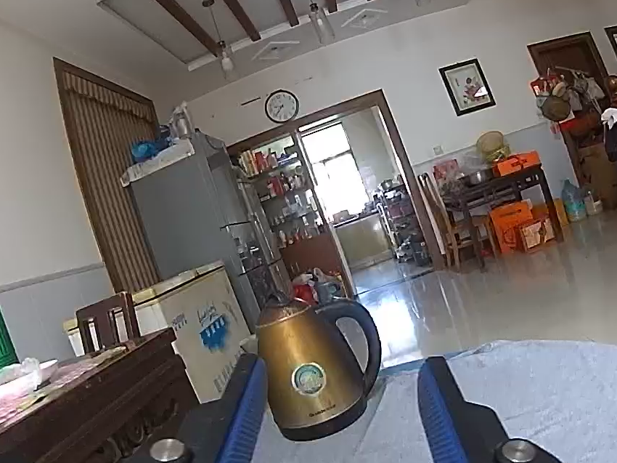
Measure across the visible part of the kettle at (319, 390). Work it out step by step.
Real size ≈ 20.6 cm
Endpoints: (319, 307), (319, 437)
Size in pixels = 437 - 307 = 130 px
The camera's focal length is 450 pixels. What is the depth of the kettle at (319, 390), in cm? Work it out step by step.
Depth = focal length * real size / size in pixels = 450 * 20.6 / 130 = 71.3 cm
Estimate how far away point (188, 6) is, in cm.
288.9
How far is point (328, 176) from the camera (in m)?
4.819
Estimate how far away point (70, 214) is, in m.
2.235
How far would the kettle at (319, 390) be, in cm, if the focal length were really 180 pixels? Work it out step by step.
Depth = focal length * real size / size in pixels = 180 * 20.6 / 130 = 28.5 cm
